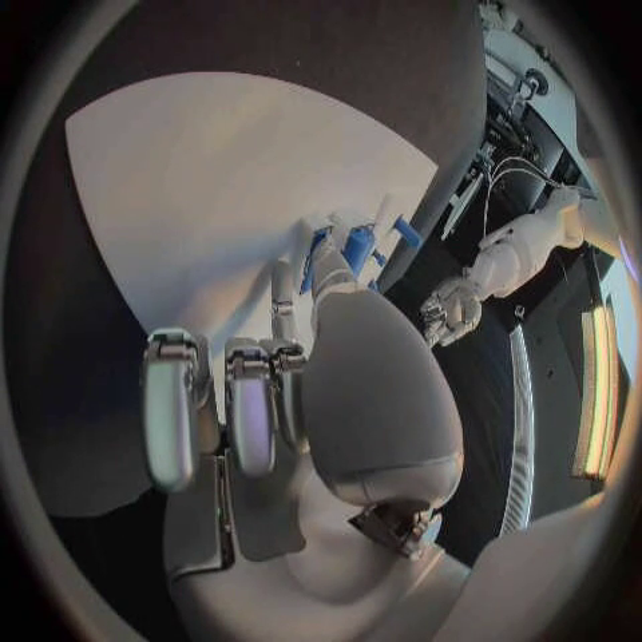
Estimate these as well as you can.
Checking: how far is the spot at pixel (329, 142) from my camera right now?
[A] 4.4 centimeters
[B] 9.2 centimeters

[B] 9.2 centimeters

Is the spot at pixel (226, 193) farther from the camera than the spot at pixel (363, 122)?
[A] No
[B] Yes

[A] No

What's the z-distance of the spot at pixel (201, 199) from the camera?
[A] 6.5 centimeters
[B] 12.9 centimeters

[A] 6.5 centimeters

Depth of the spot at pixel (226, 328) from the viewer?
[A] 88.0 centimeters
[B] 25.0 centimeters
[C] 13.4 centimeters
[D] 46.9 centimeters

[C] 13.4 centimeters

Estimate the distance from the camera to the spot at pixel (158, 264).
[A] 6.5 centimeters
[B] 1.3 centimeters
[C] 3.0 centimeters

[A] 6.5 centimeters

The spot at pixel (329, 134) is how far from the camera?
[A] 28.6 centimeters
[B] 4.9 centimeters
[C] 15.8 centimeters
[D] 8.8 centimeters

[D] 8.8 centimeters

